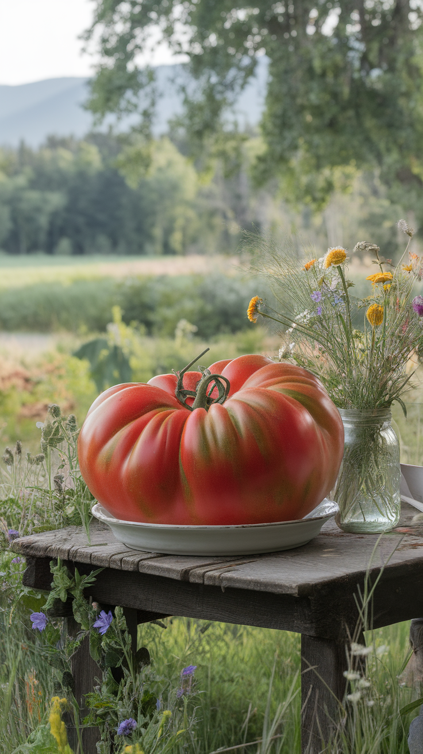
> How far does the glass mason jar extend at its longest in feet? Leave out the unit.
0.6
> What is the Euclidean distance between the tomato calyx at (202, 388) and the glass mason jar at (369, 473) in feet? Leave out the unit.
0.9
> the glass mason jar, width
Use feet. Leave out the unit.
0.3
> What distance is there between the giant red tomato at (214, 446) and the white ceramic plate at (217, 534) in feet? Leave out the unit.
0.4
